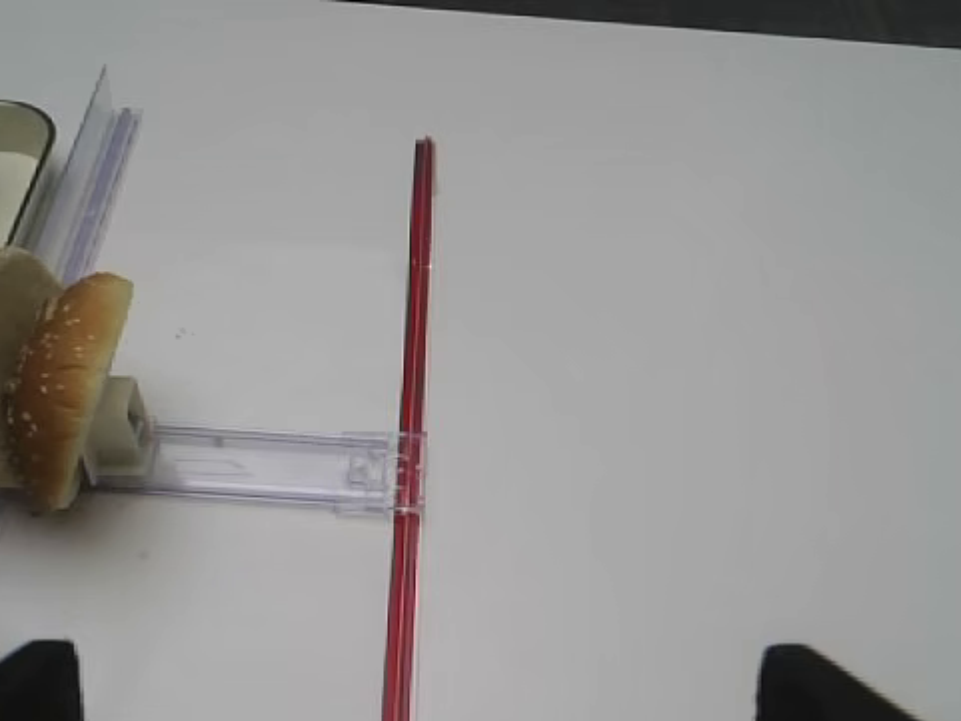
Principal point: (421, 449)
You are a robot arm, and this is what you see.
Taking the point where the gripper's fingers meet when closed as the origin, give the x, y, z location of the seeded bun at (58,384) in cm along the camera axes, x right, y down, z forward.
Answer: (-12.1, -5.5, 20.8)
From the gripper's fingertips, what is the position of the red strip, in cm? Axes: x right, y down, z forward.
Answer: (-0.7, 4.4, 24.4)
